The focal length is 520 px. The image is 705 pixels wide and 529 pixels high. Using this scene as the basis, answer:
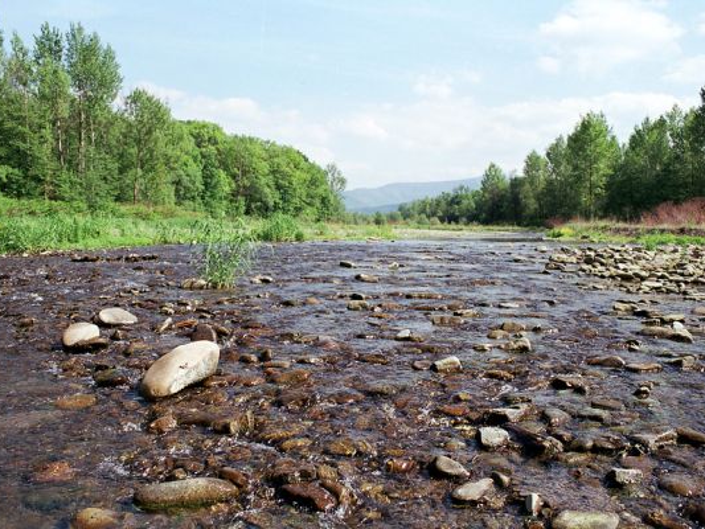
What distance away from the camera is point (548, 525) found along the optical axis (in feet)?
9.57

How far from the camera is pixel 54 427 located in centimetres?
413

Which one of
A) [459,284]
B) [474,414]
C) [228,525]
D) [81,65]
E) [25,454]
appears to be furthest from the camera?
[81,65]

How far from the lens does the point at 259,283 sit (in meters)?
12.8

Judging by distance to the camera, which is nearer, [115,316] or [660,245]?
[115,316]

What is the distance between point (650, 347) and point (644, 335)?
75cm

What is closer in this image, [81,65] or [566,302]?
[566,302]

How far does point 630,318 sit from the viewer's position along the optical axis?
347 inches

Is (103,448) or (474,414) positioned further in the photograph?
(474,414)

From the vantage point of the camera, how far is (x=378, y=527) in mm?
2915

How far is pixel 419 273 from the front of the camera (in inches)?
621

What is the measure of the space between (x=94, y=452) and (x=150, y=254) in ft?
58.1

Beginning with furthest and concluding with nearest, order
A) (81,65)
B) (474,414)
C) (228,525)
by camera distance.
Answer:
(81,65)
(474,414)
(228,525)

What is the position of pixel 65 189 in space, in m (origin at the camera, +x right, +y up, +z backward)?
(-28.63, 7.44, -50.91)

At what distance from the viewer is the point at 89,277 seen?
13.4 meters

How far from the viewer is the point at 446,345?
270 inches

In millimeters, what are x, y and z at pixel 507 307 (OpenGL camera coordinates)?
(2890, -805, -9754)

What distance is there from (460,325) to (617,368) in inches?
100

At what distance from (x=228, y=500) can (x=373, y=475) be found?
965 millimetres

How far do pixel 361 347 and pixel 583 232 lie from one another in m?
42.5

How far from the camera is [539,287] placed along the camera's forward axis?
12.6 metres

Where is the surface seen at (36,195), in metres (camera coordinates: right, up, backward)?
(-31.34, 6.88, -50.53)

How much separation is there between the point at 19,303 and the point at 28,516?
8018mm
